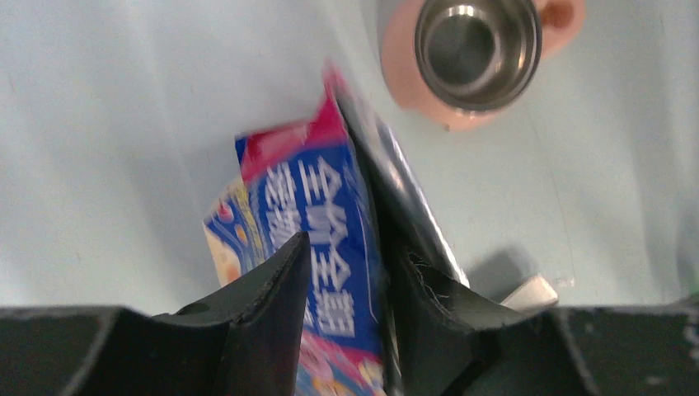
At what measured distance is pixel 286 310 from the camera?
96 mm

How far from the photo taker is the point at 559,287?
471mm

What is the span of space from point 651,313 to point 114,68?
1.344 ft

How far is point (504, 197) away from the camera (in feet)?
1.413

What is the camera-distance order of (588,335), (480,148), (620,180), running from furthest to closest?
1. (620,180)
2. (480,148)
3. (588,335)

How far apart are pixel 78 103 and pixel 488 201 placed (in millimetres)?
442

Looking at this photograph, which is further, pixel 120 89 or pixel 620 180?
pixel 620 180

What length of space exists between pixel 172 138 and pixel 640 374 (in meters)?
0.384

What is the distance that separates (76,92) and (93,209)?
110 mm

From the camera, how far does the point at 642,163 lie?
462mm

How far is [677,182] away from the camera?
1.571 ft

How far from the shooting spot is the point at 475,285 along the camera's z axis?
1.458 ft

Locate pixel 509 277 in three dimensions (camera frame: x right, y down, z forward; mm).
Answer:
(202, 101, 452)

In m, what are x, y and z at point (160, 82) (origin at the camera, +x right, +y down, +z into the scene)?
(-0.184, -0.112, 0.338)

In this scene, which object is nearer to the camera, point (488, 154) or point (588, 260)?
point (488, 154)

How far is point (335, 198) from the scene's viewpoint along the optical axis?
0.463ft

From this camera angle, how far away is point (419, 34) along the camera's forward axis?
32.7cm

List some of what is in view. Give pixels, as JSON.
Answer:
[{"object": "bag", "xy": [330, 206]}]
